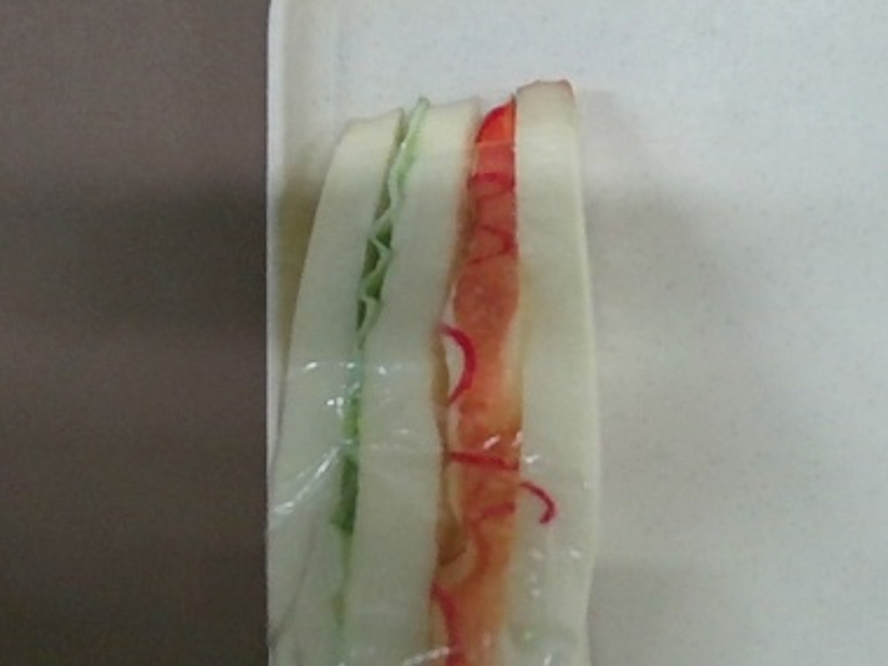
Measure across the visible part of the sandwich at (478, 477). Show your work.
Real span ≈ 4.8 cm
Endpoints: (269, 477), (597, 477)
Apparent span = 597 − 269 = 328 px
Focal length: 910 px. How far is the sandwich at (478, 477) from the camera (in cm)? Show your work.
Depth = focal length × real span ÷ apparent span = 910 × 4.8 ÷ 328 = 13.3 cm
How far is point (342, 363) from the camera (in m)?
0.14
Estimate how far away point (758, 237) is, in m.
0.19
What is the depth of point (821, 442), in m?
0.20
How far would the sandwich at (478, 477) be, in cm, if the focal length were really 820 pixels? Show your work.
Depth = focal length × real span ÷ apparent span = 820 × 4.8 ÷ 328 = 12.0 cm
